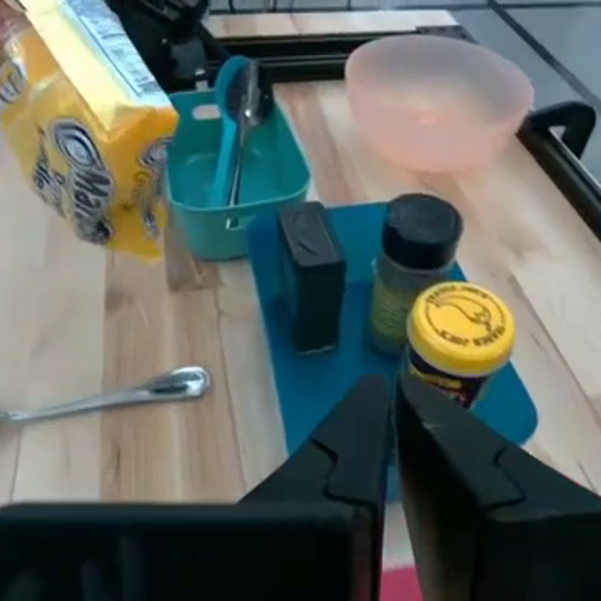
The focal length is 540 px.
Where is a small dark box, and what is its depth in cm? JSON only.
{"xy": [311, 257], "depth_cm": 30.7}
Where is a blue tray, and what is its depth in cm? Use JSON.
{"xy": [318, 376], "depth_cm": 35.5}
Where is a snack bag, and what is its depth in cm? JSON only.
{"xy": [80, 99], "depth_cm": 17.8}
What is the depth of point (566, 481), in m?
0.06
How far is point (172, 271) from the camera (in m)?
0.40
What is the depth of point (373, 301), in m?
0.35
